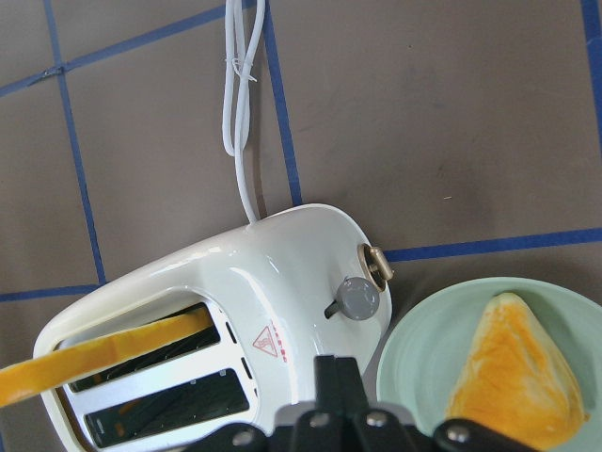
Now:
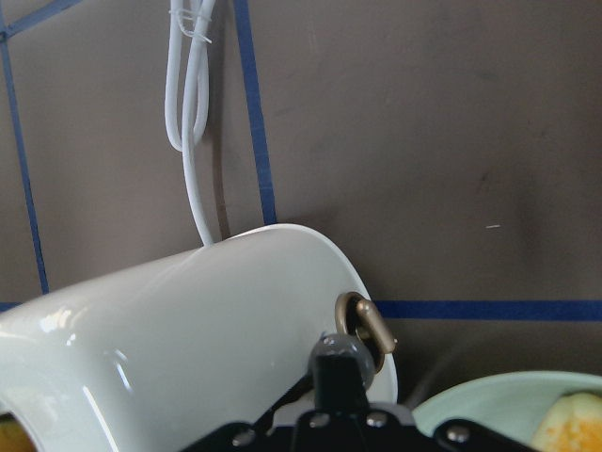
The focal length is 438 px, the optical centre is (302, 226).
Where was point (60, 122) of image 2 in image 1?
[118, 138]
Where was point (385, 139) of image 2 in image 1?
[377, 146]
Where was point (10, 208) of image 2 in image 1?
[66, 208]
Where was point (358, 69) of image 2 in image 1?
[358, 100]
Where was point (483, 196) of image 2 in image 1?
[440, 179]
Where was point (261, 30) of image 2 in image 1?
[288, 73]
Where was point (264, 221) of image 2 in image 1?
[293, 203]
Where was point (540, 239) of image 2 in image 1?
[475, 203]
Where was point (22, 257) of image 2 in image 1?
[77, 248]
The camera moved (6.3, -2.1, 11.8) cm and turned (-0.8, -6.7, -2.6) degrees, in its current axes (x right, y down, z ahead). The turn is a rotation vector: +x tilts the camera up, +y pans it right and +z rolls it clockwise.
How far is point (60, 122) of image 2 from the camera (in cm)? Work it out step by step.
In image 1: (118, 138)
Lens distortion: small
Without the rotation = (118, 138) rotated by (0.8, 6.7, 2.6) degrees = (179, 128)
Parallax in x = 179 - 60 = 119 px
Pixels from centre = 179 - 302 = -123 px
Depth = (focal length * move right - pixels from centre * move ahead) / parallax = (438 * 6.3 - (-123) * 11.8) / 119 = (2759.4 - (-1451.4)) / 119 = 4210.8 / 119 = 35.4 cm
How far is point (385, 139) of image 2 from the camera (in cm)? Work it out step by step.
In image 1: (377, 146)
Lens distortion: small
Without the rotation = (377, 146) rotated by (0.8, 6.7, 2.6) degrees = (435, 142)
Parallax in x = 435 - 385 = 50 px
Pixels from centre = 435 - 302 = 133 px
Depth = (focal length * move right - pixels from centre * move ahead) / parallax = (438 * 6.3 - 133 * 11.8) / 50 = (2759.4 - 1569.4) / 50 = 1190 / 50 = 23.8 cm
